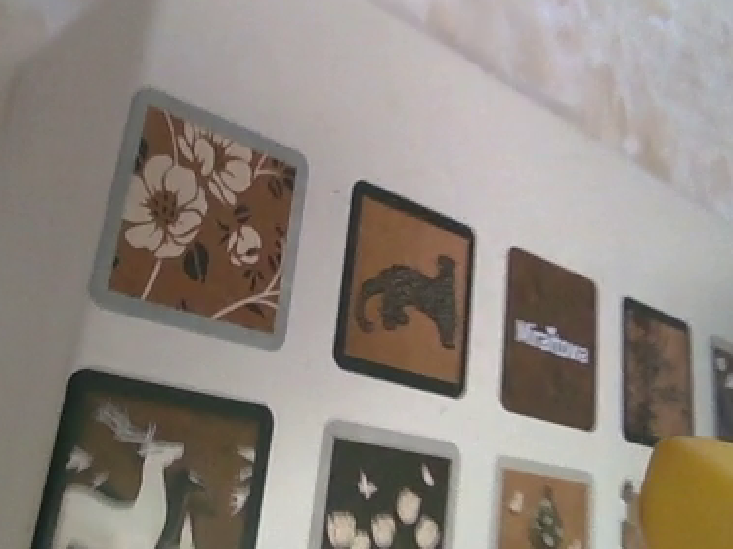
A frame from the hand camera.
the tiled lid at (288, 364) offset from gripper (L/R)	Right: 0.5 cm.
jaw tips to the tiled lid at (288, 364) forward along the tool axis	4.4 cm.
